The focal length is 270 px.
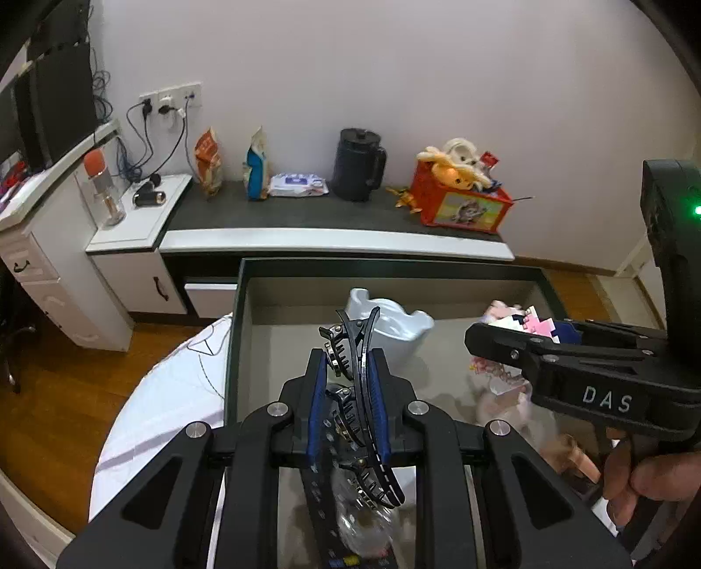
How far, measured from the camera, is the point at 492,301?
24.0 centimetres

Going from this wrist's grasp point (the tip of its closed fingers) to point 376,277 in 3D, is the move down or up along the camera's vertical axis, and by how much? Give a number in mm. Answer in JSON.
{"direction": "up", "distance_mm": 43}

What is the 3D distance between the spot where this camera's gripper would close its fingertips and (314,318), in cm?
8.5

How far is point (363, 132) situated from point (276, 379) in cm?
81.8

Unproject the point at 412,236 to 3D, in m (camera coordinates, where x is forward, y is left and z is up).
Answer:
(0.813, -0.213, 0.161)

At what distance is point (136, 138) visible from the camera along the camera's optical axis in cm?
64.0

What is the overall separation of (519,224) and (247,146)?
4.411 ft

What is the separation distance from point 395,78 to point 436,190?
402 millimetres

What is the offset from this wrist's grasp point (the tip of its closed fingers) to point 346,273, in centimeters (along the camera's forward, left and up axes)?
(6.4, -0.2, 4.5)

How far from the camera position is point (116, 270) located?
0.644 meters

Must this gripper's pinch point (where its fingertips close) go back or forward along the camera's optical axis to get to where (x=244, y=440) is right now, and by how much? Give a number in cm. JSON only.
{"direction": "back", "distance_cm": 7.0}

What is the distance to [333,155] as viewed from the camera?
0.869m

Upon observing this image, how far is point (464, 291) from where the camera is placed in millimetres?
225

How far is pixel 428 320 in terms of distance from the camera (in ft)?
0.540

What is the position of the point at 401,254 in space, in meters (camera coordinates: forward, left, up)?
(0.772, -0.166, 0.098)

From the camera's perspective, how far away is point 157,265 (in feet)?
2.175

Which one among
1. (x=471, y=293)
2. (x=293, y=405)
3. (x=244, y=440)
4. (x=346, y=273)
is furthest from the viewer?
(x=471, y=293)

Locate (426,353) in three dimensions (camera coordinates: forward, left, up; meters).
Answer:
(0.209, -0.067, -0.054)

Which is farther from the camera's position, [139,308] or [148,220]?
[139,308]

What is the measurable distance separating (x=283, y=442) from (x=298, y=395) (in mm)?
22

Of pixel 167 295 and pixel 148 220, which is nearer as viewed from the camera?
pixel 148 220

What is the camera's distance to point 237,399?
132mm

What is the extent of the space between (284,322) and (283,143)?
2.666 ft

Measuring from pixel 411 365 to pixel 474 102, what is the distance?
0.985 m

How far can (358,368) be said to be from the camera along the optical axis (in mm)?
112

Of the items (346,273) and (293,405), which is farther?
(346,273)

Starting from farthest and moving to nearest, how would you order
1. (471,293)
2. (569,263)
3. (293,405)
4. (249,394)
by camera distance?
(569,263) → (471,293) → (249,394) → (293,405)
